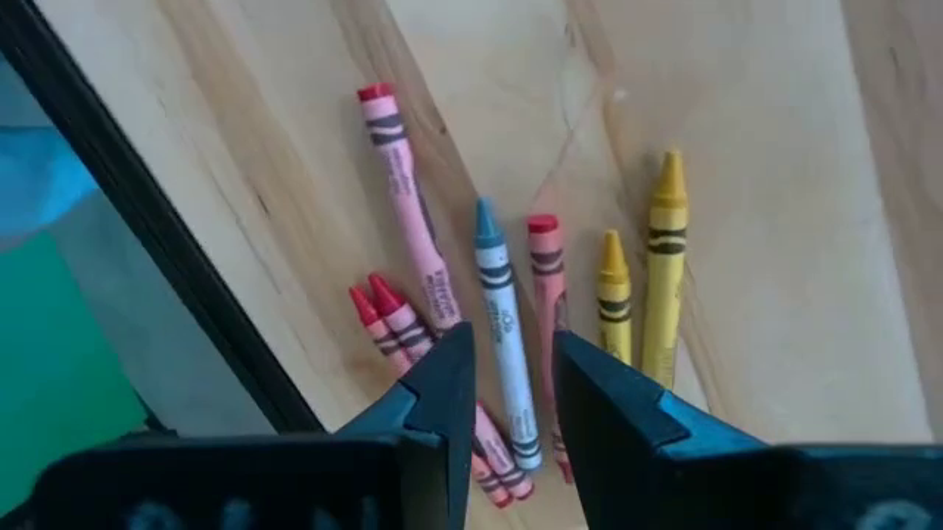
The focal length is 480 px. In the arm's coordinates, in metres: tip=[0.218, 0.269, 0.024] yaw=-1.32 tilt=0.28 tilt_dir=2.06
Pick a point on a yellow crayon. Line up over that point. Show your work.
Yellow crayon: pixel (669, 199)
Where the gripper would land: (544, 289)
Error right in the image ≈ 0.029 m
Error up in the image ≈ 0.029 m
Image right, in the arm's axes = (cos(yaw), sin(yaw)) = (cos(-1.32), sin(-1.32)) = (0.248, -0.969)
Image up, in the arm's axes = (-sin(yaw), cos(yaw)) = (0.969, 0.248)
Move = error right × image right + error up × image up = 0.029 × (0.248, -0.969) + 0.029 × (0.969, 0.248) = (0.035, -0.021) m
Target = tip + move = (0.218, 0.269) + (0.035, -0.021) = (0.253, 0.248) m
Distance to move = √(0.035² + (-0.021)²) = 0.041 m
Lined up to begin with (within 0.02 m)? 0.041 ≥ 0.02, so no
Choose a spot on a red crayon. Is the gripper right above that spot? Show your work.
Red crayon: pixel (385, 339)
Where the gripper would land: (544, 289)
Error right in the image ≈ -0.048 m
Error up in the image ≈ -0.022 m
Image right, in the arm's axes = (cos(yaw), sin(yaw)) = (cos(-1.32), sin(-1.32)) = (0.248, -0.969)
Image up, in the arm's axes = (-sin(yaw), cos(yaw)) = (0.969, 0.248)
Move = error right × image right + error up × image up = -0.048 × (0.248, -0.969) + (-0.022) × (0.969, 0.248) = (-0.033, 0.041) m
Target = tip + move = (0.218, 0.269) + (-0.033, 0.041) = (0.185, 0.310) m
Distance to move = √((-0.033)² + 0.041²) = 0.053 m
Lined up (within 0.02 m)? 0.053 ≥ 0.02, so no
